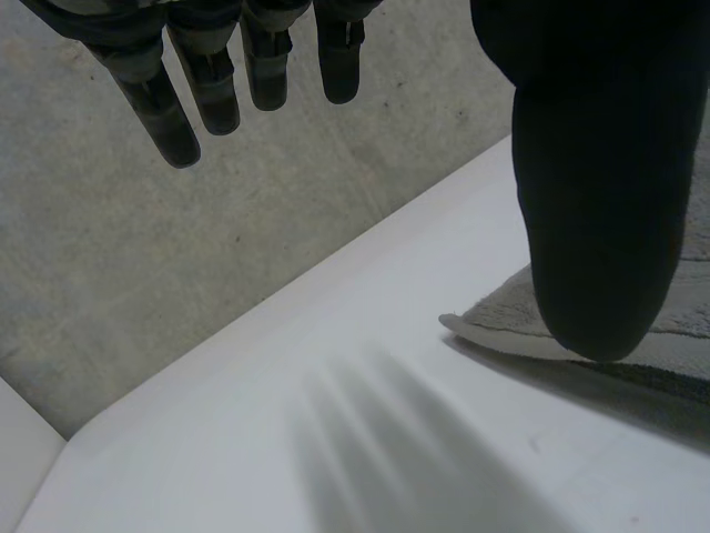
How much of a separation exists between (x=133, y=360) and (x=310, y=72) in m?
0.495

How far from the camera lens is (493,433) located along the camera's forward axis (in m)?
0.218

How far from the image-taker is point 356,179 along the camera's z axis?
69.0 cm

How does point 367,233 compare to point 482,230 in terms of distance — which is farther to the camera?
point 367,233

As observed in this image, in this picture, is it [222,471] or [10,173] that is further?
[10,173]

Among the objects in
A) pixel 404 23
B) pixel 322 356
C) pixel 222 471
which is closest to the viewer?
pixel 222 471

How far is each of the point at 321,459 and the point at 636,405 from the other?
0.588 feet

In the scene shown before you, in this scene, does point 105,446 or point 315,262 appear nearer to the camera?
point 105,446

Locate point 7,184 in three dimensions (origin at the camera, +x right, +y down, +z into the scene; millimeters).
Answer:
(-443, -108, 548)

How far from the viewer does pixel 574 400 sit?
8.22 inches

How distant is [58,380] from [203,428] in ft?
1.109

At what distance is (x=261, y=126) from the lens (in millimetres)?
632

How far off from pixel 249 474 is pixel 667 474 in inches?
9.74

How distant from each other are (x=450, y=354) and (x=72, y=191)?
0.544m

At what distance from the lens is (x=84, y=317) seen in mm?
601

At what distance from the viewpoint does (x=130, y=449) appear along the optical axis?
0.459 metres

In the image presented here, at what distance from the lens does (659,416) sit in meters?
0.179

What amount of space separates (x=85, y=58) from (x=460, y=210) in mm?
516

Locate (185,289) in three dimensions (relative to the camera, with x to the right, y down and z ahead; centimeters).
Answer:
(-24.9, 2.8, 63.6)

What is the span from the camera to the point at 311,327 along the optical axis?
47.5 centimetres

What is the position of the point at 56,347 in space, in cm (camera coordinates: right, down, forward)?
(-41.5, 10.6, 59.7)

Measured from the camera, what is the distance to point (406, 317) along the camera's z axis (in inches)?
14.69

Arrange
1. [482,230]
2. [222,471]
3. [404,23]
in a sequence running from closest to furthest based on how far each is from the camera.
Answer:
1. [222,471]
2. [482,230]
3. [404,23]
